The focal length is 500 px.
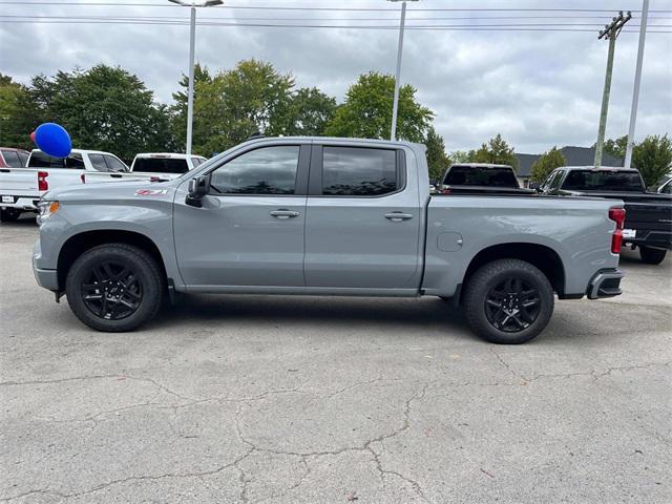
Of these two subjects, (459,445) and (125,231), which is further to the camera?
(125,231)

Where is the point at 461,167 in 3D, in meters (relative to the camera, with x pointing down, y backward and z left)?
(-2.10, -12.37, -3.11)

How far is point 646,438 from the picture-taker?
324 cm

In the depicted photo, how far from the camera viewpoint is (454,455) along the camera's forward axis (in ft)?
9.66

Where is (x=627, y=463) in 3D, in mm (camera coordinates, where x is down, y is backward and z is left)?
(1242, -2930, -1711)

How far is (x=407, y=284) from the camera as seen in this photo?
16.2 ft

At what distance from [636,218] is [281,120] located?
42.7 m

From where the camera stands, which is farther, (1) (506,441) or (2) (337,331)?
(2) (337,331)

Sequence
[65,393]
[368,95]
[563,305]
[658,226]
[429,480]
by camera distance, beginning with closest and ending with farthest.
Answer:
1. [429,480]
2. [65,393]
3. [563,305]
4. [658,226]
5. [368,95]

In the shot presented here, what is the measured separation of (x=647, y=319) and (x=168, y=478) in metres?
6.02

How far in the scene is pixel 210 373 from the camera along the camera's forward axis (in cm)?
400

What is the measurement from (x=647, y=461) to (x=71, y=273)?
4852mm

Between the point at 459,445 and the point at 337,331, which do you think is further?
the point at 337,331

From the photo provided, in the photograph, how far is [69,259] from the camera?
16.4 feet

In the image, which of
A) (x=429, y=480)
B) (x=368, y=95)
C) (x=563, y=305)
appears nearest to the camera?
(x=429, y=480)

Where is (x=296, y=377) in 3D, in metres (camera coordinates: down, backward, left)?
(1.00, -3.97, 0.31)

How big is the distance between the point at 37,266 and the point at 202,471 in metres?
3.19

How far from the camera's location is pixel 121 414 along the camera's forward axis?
10.8 ft

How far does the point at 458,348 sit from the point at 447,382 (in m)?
0.91

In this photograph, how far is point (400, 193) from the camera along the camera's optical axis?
192 inches

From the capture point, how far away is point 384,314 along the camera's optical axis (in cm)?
593

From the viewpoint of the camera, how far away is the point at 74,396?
352 cm

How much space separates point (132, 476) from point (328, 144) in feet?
11.2
